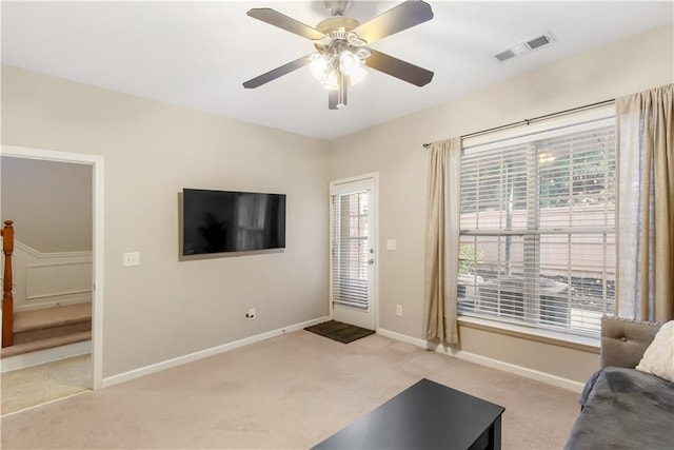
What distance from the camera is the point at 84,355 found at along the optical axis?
365 centimetres

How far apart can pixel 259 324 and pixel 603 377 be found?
3.32m

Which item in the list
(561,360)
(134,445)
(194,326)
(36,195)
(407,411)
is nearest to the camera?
(407,411)

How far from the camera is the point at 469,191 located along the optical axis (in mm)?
3346

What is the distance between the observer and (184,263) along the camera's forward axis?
340cm

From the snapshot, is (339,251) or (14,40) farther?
(339,251)

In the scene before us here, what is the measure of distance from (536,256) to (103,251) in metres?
3.88

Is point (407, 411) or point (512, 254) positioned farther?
point (512, 254)

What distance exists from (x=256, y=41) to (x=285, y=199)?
2.20m

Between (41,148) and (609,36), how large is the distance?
4.45 meters

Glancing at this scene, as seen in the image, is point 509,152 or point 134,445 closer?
point 134,445

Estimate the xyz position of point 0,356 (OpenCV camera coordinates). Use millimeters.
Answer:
(-3288, 1287, 3146)

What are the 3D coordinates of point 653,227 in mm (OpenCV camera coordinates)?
(2158, 14, 2195)

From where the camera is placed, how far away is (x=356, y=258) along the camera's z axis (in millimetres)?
4496

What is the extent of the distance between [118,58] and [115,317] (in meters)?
2.21

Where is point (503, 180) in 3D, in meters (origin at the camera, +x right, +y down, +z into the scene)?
(1.61, -0.43, 3.10)

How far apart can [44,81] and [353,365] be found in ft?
12.1

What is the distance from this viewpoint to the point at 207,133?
11.7 feet

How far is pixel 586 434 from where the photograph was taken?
133cm

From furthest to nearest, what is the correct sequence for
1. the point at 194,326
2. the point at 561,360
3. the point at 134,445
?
the point at 194,326 > the point at 561,360 > the point at 134,445

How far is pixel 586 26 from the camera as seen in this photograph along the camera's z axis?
2209 millimetres

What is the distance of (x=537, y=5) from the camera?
1.97 m

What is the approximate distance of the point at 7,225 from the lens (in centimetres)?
355
